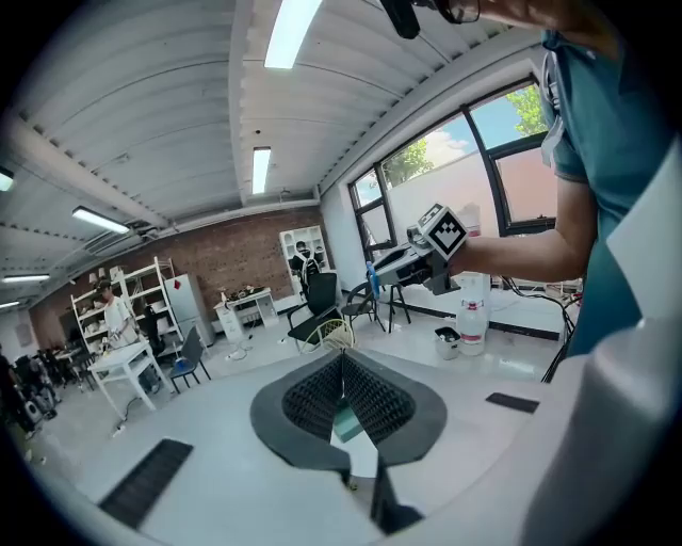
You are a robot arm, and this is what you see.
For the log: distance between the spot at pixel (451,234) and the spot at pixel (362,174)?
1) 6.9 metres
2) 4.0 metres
2
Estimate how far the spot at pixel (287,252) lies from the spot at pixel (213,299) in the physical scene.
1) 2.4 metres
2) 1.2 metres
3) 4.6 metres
1
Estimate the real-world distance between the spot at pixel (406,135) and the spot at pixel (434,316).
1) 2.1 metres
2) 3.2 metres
2
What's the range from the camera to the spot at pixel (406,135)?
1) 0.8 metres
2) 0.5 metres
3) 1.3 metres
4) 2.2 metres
4
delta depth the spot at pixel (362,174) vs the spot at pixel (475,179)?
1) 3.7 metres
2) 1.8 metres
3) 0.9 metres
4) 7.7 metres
2
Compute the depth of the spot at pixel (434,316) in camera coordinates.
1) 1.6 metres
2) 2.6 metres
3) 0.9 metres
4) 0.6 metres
2
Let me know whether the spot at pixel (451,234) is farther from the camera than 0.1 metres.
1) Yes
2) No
1
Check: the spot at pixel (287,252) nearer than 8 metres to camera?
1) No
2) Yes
2
